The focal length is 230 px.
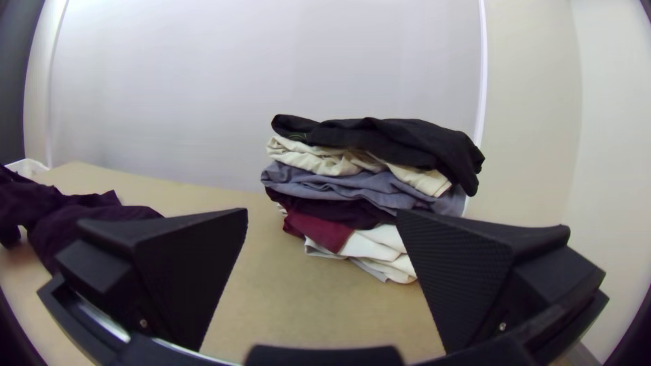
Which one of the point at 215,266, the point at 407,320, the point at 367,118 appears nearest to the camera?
the point at 215,266

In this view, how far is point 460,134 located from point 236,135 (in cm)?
54.6

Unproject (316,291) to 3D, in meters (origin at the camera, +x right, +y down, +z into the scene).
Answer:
(-0.012, 0.168, 0.252)

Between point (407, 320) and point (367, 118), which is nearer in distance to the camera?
point (407, 320)

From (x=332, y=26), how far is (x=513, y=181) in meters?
0.712

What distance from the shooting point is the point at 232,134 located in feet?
2.010

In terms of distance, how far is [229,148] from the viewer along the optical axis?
24.34 inches

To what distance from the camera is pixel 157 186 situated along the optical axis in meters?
0.484

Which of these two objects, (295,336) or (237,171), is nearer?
(295,336)

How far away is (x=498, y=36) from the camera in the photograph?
543 mm

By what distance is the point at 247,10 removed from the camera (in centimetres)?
54.6

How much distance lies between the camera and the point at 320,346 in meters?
0.168

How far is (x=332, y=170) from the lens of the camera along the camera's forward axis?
323 mm

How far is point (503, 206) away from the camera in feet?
1.864

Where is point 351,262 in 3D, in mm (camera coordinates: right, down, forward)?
(38, 159, 318)

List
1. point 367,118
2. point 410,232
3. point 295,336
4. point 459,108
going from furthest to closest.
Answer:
point 459,108 → point 367,118 → point 295,336 → point 410,232

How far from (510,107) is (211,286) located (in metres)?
0.813

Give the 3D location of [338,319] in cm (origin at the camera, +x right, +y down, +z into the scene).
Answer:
(1.4, 17.8, 20.7)

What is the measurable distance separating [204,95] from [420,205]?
609mm

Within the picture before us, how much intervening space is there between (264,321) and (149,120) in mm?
694

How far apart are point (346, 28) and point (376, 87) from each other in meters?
0.189

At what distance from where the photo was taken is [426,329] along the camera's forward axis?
7.28 inches

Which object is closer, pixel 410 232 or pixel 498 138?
pixel 410 232
